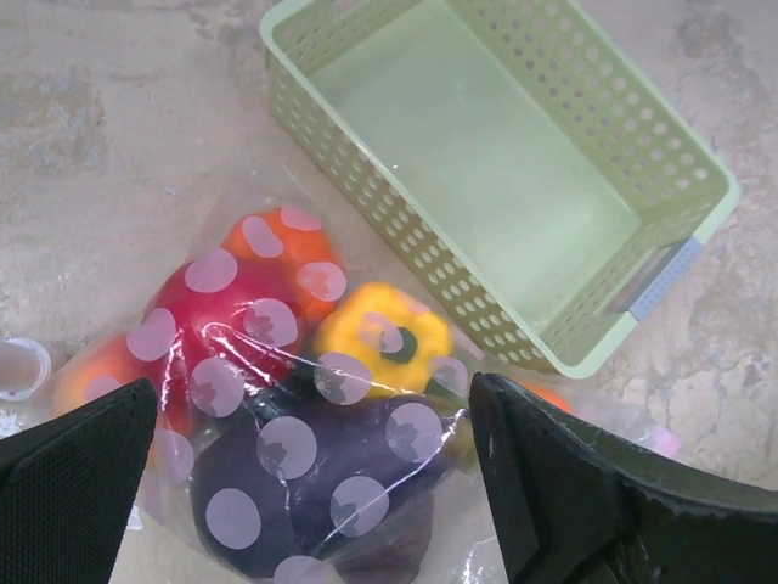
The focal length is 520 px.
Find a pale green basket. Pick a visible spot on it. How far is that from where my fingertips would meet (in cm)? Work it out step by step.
Where the fingertips would meet: pixel (320, 382), depth ≈ 14.8 cm
Pale green basket: pixel (542, 189), depth ≈ 42.8 cm
Ahead = object depth - fingertip depth = 42.8 - 14.8 = 28.0 cm
Right of the fingertips ≈ 16.8 cm
Down from the fingertips ≈ -11.2 cm
Straight-line distance = √(ahead² + right² + down²) = √(28.0² + 16.8² + (-11.2)²) = 34.5 cm
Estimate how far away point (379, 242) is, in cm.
38.9
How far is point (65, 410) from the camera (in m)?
0.249
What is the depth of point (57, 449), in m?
0.089
